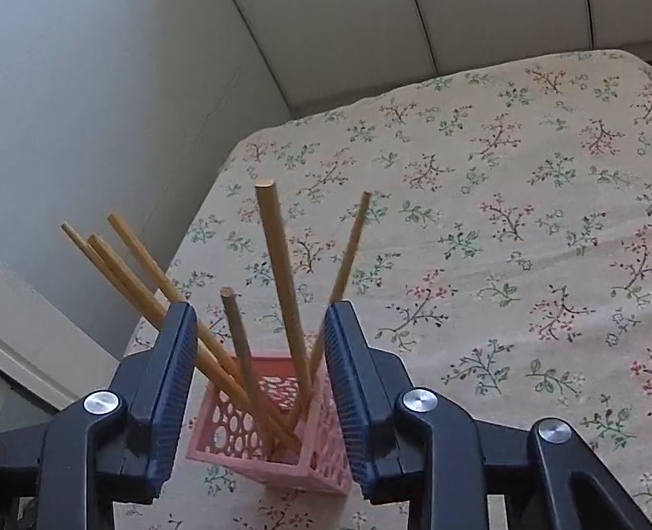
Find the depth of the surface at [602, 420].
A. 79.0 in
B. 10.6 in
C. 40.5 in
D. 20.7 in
B
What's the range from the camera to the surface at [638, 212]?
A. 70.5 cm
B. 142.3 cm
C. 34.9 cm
C
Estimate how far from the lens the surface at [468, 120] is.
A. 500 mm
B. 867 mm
A
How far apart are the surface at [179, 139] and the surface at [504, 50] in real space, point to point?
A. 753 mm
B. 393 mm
A
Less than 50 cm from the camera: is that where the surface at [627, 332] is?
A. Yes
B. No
A
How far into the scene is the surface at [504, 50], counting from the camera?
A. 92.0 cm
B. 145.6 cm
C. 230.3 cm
A
